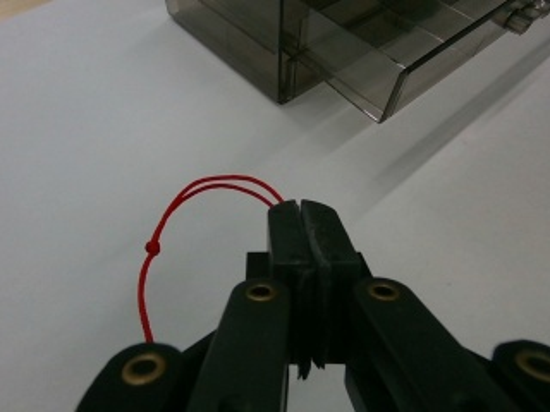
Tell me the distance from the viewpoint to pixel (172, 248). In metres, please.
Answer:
0.18 metres
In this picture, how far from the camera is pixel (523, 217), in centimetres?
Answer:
20 centimetres
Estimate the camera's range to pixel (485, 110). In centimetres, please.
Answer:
24 centimetres
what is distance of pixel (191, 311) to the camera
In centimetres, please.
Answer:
17 centimetres
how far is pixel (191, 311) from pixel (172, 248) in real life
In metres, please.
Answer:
0.03 metres
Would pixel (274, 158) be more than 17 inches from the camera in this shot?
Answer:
No
